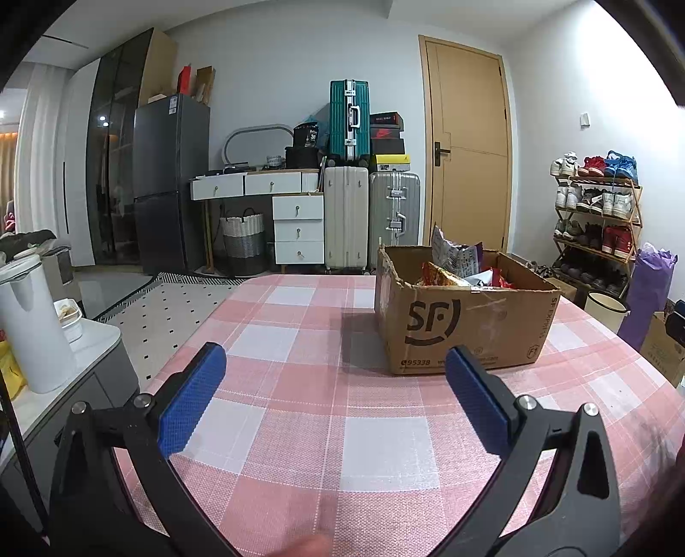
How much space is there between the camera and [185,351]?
33.0cm

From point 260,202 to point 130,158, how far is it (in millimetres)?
1455

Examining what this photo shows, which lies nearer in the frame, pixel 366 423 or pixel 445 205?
pixel 366 423

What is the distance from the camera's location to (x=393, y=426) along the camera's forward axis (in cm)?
22.5

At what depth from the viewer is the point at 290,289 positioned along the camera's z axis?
1.863 ft

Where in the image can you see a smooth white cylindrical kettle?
(31,325)

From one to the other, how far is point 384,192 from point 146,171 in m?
2.133

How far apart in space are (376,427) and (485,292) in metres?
0.177

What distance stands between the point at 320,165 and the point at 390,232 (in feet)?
2.567

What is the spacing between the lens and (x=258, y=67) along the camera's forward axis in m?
2.081

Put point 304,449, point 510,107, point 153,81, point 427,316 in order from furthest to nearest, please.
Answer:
1. point 510,107
2. point 153,81
3. point 427,316
4. point 304,449

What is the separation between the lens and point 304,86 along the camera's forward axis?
7.199 ft

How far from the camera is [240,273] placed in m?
2.206

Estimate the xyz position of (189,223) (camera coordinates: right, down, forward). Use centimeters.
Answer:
(-133.4, -46.2, 214.9)

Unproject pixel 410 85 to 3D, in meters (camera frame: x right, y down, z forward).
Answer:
(0.788, -1.995, 2.231)

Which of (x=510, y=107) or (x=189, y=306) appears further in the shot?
(x=510, y=107)

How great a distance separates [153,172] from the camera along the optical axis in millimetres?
1860

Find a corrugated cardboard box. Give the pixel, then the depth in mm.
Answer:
(464, 317), 266 mm

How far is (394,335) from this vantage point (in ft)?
0.948
